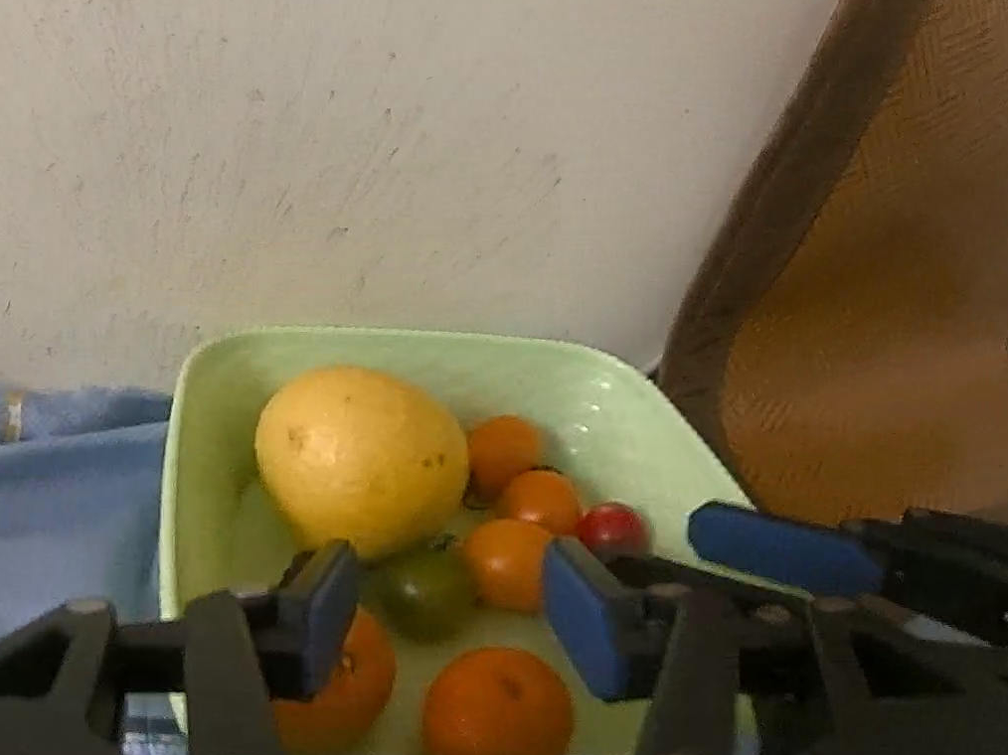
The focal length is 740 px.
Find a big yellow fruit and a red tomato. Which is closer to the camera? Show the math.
Big yellow fruit: at (361, 458), depth: about 19.9 cm
Red tomato: at (609, 525), depth: about 24.1 cm
Depths: 19.9 < 24.1
Answer: big yellow fruit
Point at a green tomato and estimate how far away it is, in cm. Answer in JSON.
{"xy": [428, 592], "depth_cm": 20.7}
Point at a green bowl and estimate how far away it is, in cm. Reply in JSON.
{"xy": [205, 398], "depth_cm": 22.0}
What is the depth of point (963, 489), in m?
0.334
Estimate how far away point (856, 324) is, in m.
0.327
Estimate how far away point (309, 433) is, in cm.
20.1
